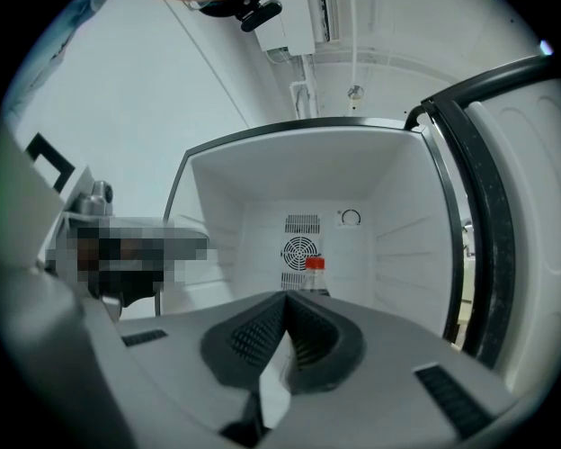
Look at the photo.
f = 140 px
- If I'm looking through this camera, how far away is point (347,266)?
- 29.0 cm
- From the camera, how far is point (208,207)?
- 26.8 cm
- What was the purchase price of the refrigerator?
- The purchase price of the refrigerator cannot be determined from the photo.
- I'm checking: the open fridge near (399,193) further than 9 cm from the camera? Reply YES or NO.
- YES
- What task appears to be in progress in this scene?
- A gripper appears to be reaching into an open refrigerator, possibly to pick up or put down a bottle.
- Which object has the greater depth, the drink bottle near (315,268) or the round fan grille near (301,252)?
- the round fan grille
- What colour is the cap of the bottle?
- The cap of the bottle is red.
